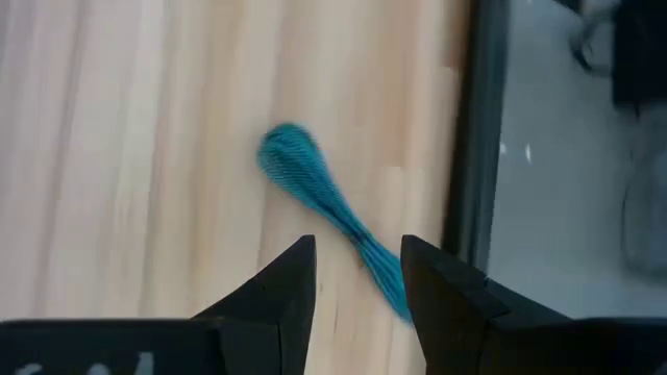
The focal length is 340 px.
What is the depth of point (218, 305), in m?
0.061
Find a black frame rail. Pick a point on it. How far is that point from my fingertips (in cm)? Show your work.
Where the fingertips would meet: pixel (364, 246), depth ≈ 10.9 cm
Black frame rail: pixel (474, 155), depth ≈ 24.9 cm
Ahead = object depth − fingertip depth = 24.9 − 10.9 = 14.0 cm
Right of the fingertips ≈ 9.5 cm
Down from the fingertips ≈ -4.4 cm
Total distance = √(ahead² + right² + down²) = √(14.0² + 9.5² + (-4.4)²) = 17.5 cm
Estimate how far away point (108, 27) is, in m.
0.159
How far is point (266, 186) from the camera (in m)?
0.192
